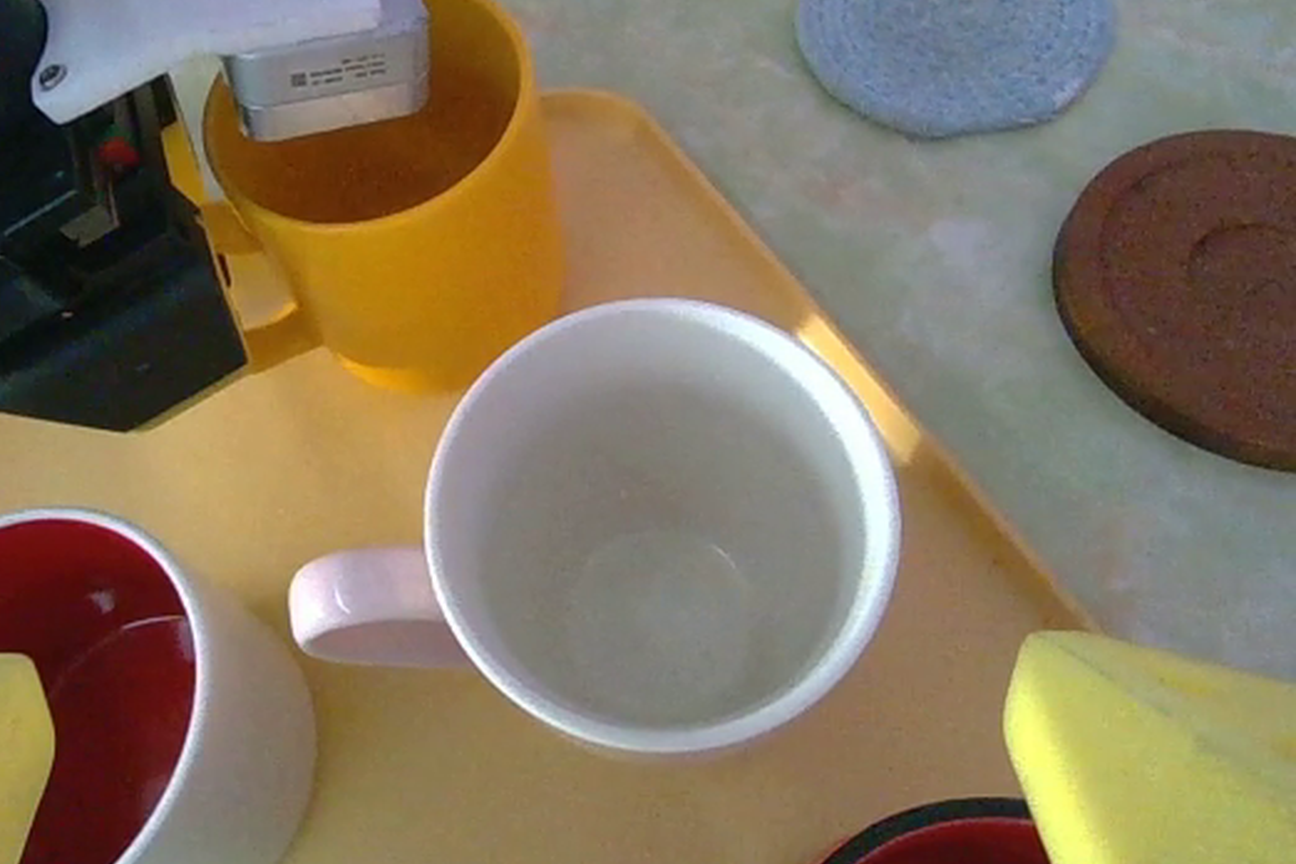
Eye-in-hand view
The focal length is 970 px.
If y coordinates were measured upward from the bottom edge of the photo, which of the white cup seen at [659, 557] or the yellow cup seen at [410, 229] would have the larger y?
Answer: the yellow cup
In standard pixel coordinates, does the yellow cup seen at [410, 229] have a larger x-coordinate than the white cup seen at [659, 557]?
Answer: no
